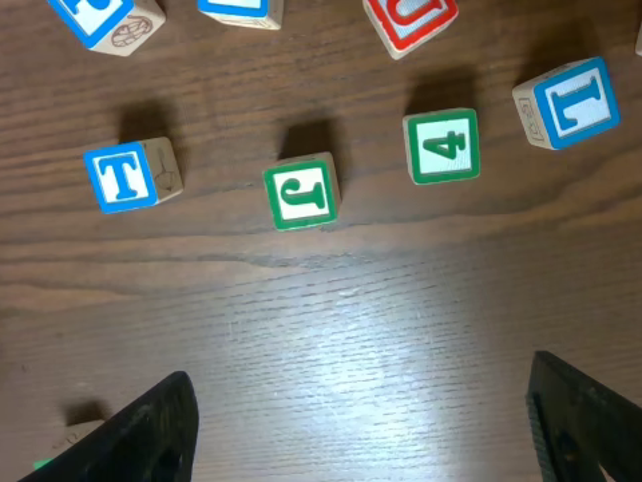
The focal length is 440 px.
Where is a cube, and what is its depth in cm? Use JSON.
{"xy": [301, 182], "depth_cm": 19.9}
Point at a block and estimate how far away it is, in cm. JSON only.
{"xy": [565, 101], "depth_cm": 18.2}
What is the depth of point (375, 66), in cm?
21.0
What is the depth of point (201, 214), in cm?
23.8
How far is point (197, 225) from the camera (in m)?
0.240
